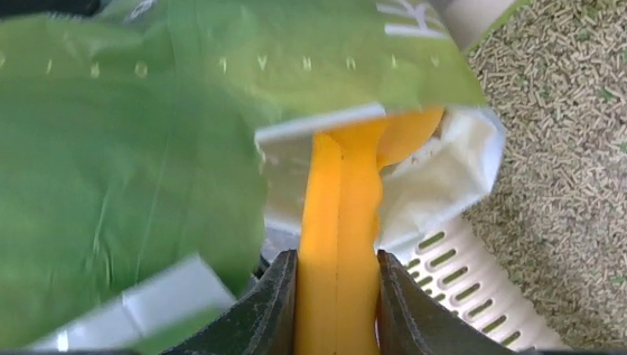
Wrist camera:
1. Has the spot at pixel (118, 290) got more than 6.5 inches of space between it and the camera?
no
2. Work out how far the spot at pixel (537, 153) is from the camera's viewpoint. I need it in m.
0.291 meters
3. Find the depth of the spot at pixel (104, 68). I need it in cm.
14.0 centimeters
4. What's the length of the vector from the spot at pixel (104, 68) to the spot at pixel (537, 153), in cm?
24.9 centimeters
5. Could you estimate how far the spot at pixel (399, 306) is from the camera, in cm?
9.7 centimeters
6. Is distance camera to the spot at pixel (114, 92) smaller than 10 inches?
yes
